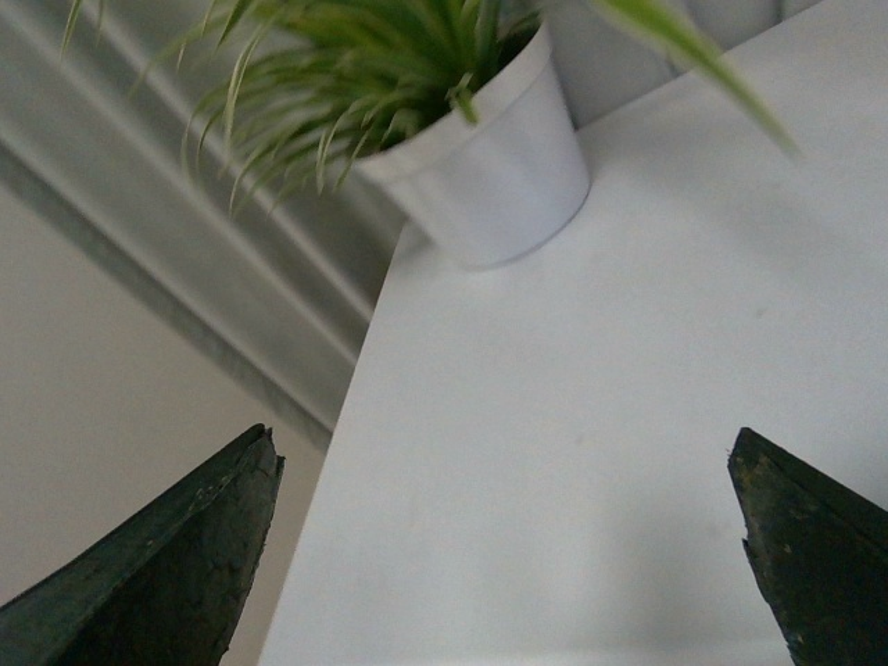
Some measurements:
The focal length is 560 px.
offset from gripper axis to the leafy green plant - 8.2 cm left and 3.3 cm up.
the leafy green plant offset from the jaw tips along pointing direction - 32.3 cm.
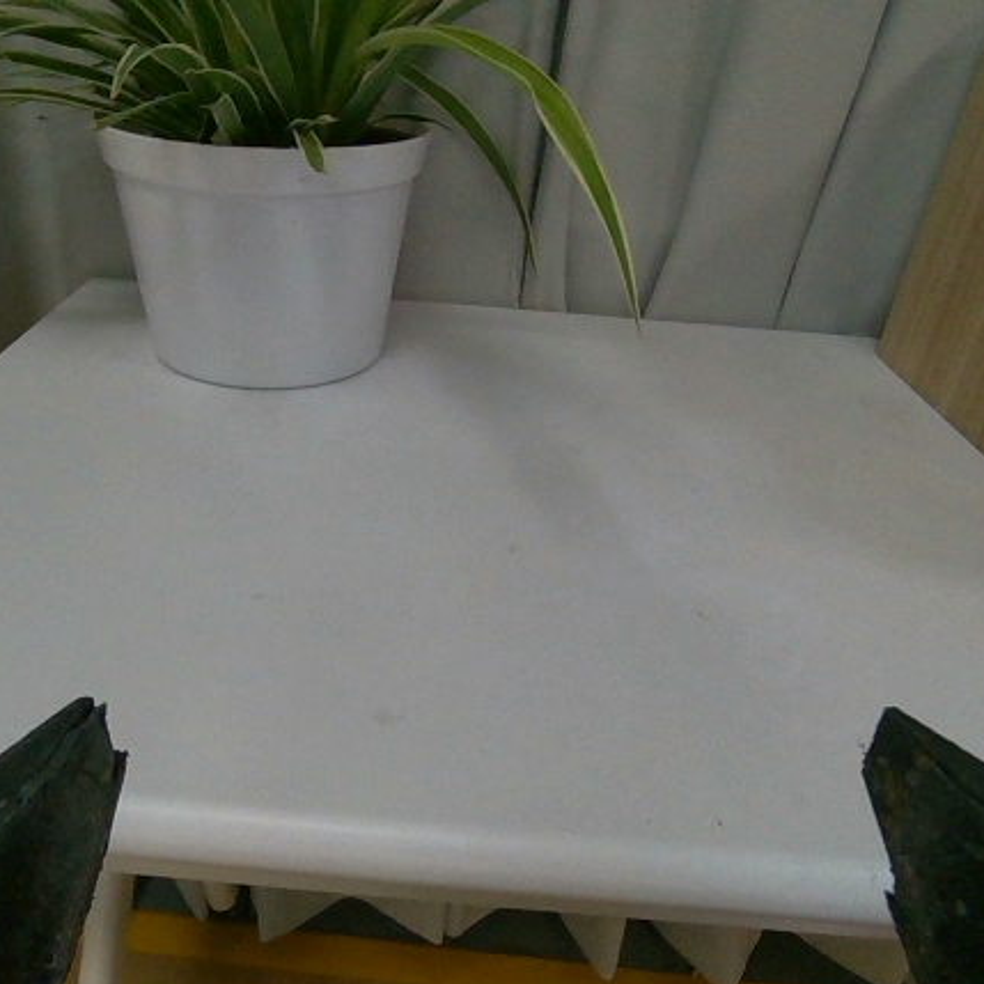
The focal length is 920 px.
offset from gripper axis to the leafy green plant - 5.8 cm left and 5.2 cm up.
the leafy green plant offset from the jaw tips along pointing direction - 39.8 cm.
